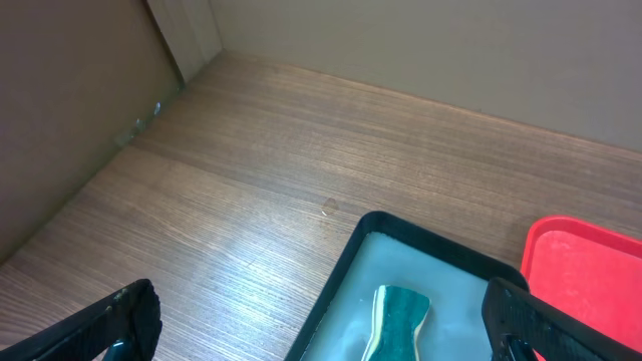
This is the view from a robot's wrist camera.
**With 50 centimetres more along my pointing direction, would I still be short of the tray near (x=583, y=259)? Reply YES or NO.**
NO

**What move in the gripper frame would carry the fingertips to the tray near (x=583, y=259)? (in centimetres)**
right 30.8 centimetres, down 17.6 centimetres, forward 22.9 centimetres

